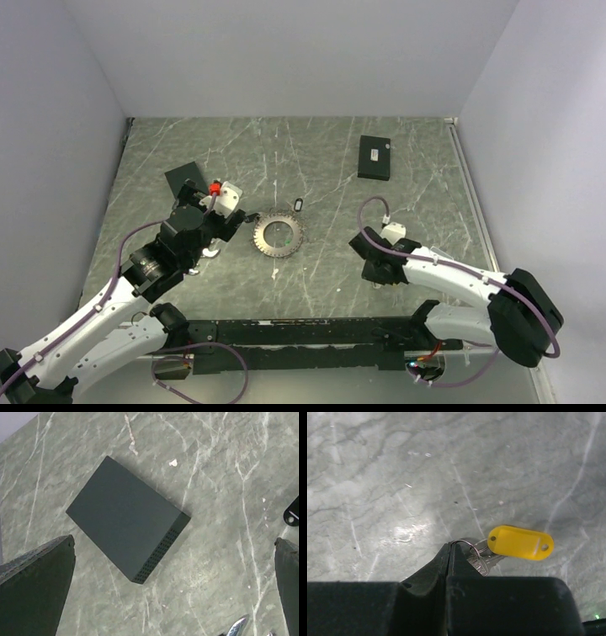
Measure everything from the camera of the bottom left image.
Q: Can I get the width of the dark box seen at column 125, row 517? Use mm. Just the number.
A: 99
